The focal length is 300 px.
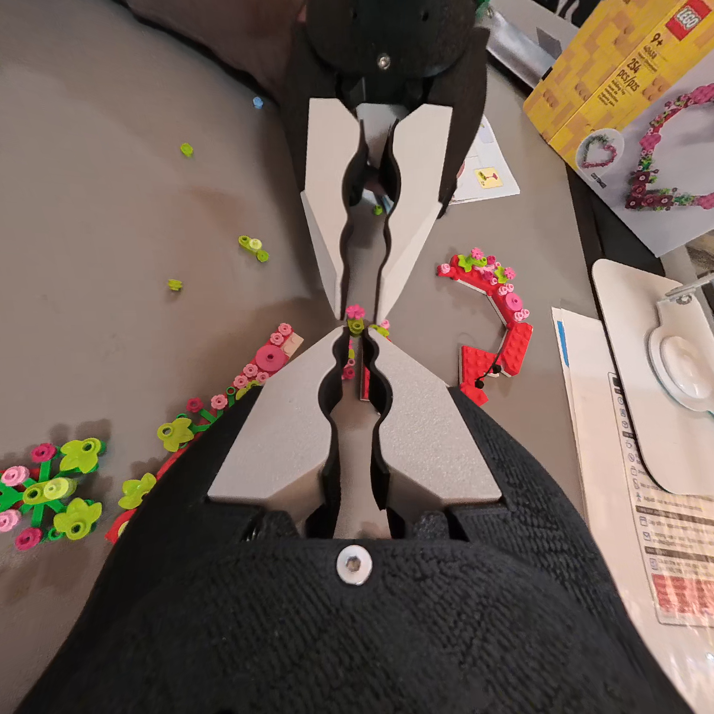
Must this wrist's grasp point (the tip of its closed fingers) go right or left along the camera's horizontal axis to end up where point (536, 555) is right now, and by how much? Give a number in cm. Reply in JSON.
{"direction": "right", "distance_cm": 3.3}

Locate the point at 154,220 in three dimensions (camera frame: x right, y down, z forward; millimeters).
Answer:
(-126, -85, 186)

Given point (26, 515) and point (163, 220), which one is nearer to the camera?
point (26, 515)

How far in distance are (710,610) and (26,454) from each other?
0.432 metres

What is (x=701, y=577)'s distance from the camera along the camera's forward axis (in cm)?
22.3

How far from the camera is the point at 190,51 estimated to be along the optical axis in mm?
242

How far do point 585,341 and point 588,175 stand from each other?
229 mm

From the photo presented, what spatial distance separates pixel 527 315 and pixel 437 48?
180 millimetres

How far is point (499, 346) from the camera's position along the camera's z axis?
0.239 metres

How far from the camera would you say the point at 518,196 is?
31.2 cm

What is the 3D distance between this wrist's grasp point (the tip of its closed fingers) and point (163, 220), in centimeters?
14.5

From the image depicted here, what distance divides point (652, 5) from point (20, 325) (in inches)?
20.85

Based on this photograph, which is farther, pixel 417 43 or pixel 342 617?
pixel 417 43

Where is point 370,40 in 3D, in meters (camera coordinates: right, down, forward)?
(0.006, -0.137, 0.130)

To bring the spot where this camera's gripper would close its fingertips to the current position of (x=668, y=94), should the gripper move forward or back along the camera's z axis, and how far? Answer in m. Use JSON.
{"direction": "forward", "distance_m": 0.130}

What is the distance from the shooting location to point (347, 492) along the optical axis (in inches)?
6.67

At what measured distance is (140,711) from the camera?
0.037 m

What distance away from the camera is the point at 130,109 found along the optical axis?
0.206m

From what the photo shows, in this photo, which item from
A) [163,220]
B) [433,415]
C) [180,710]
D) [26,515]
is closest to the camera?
[180,710]

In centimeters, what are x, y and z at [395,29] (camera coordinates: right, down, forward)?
(1.7, -14.1, 12.9)

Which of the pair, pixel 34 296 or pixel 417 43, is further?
pixel 34 296

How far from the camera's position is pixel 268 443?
7.7 cm

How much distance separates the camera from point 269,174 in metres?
0.225

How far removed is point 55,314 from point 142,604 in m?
0.173

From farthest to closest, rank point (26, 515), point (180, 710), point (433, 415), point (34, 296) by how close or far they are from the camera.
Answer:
1. point (34, 296)
2. point (26, 515)
3. point (433, 415)
4. point (180, 710)

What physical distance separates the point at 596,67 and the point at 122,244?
465 millimetres

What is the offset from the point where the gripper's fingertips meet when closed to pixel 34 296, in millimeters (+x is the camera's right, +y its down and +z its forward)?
(-165, -17, 1)
